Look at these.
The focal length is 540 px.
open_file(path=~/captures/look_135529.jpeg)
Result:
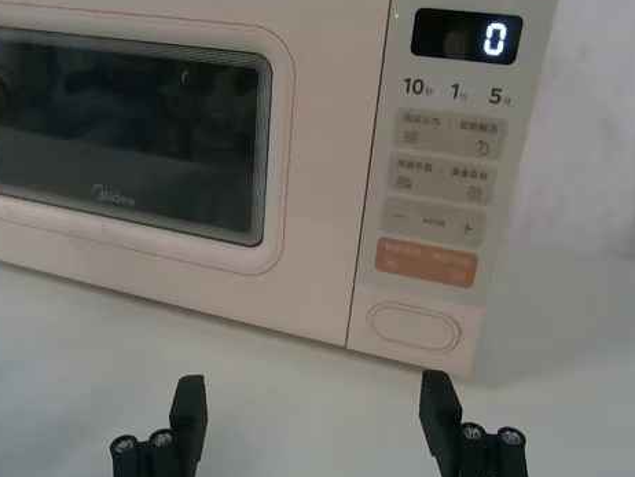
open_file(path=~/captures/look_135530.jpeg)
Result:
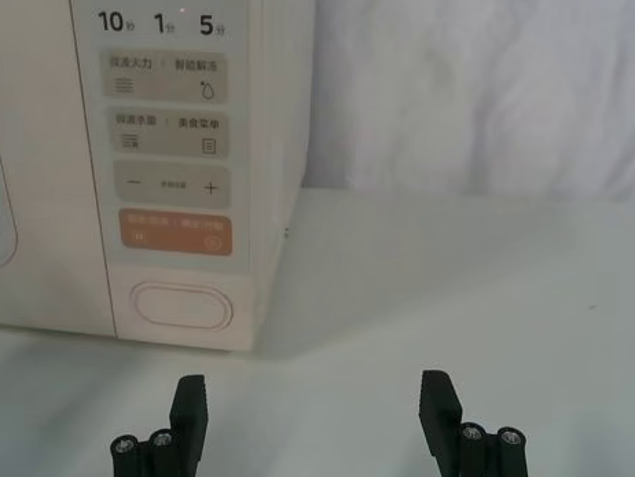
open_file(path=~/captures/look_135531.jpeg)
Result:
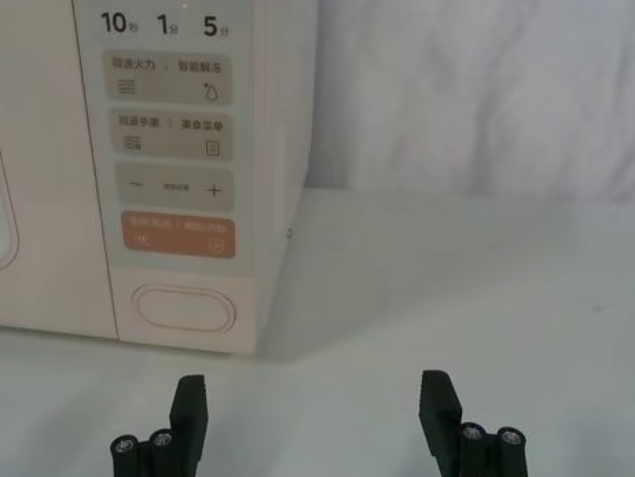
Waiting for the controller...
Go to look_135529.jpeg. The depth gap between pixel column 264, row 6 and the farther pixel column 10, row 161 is 10 cm.
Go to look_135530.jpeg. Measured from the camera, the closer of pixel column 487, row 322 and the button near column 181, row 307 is the button near column 181, row 307.
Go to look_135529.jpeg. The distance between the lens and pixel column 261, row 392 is 34 cm.
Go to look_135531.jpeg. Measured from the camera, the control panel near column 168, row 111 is 24 cm away.
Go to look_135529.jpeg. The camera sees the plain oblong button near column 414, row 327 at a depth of 35 cm.
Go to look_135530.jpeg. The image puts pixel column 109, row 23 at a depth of 22 cm.
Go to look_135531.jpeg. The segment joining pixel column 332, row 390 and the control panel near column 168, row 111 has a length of 17 cm.
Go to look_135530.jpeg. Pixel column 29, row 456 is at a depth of 25 cm.
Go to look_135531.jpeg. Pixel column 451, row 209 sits 52 cm from the camera.
